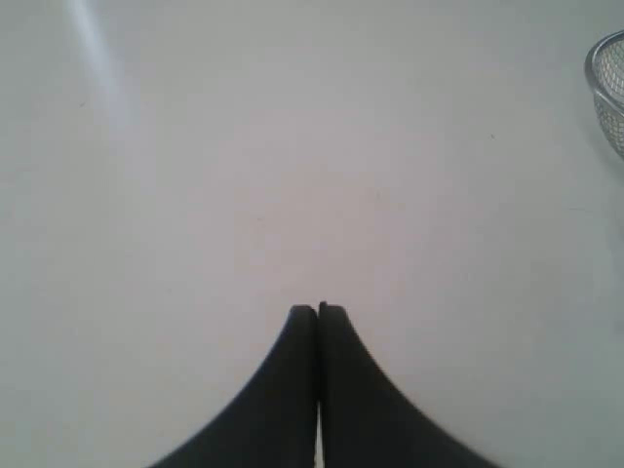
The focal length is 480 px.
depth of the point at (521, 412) 22.1cm, roughly.
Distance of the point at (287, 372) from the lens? Roughly 8.5cm from the viewpoint.
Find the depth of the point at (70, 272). Around 28.6cm.
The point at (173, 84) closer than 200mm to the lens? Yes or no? No
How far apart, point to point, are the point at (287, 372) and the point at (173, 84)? I'd say 42.2cm.
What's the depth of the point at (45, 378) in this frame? Maybe 23.7cm.
